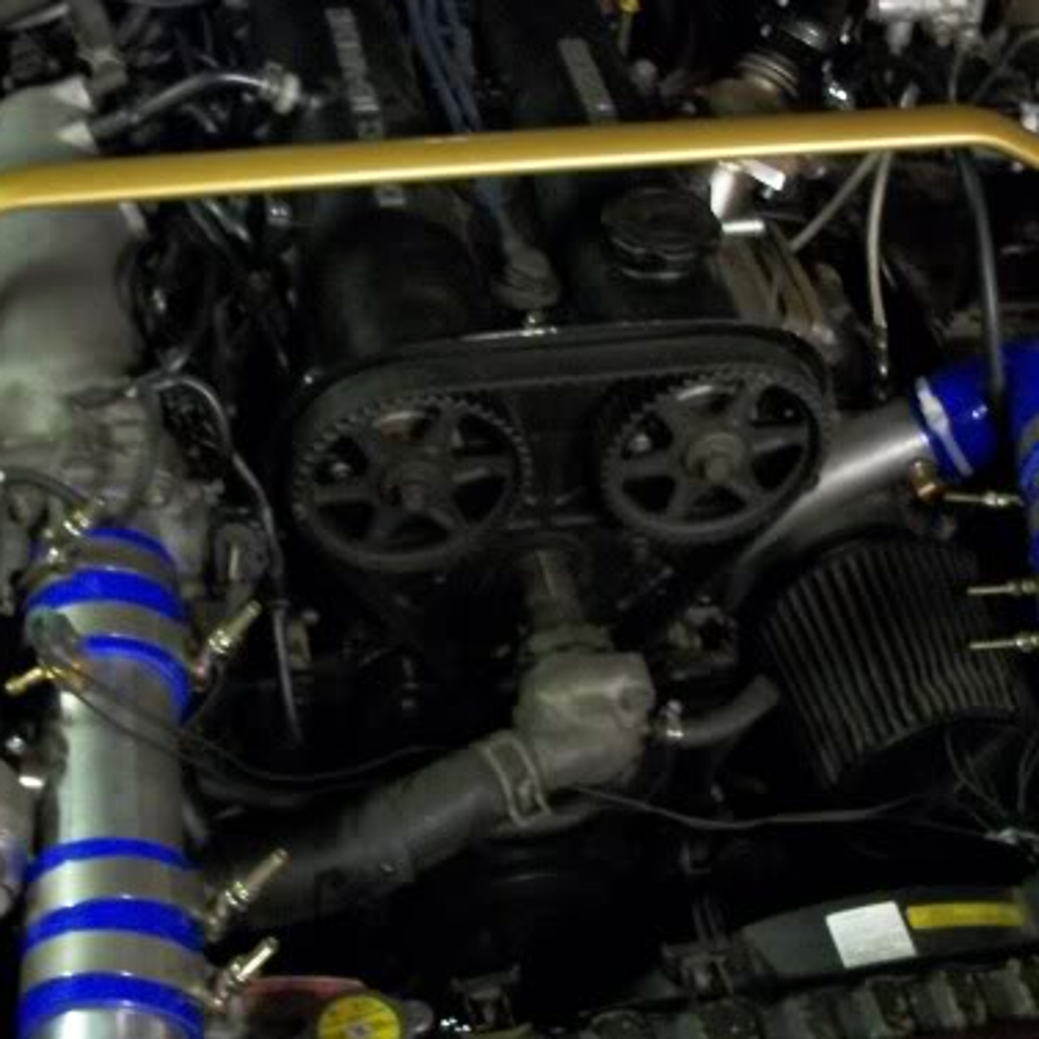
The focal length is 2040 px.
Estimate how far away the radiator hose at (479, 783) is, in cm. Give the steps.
Edges: (254, 893), (655, 702)
True size ≈ 21.0 cm
Size in the image = √((655 - 254)² + (893 - 702)²) = 444 px
Distance from the camera = focal length × true size / size in the image = 2040 × 21.0 / 444 = 96.5 cm
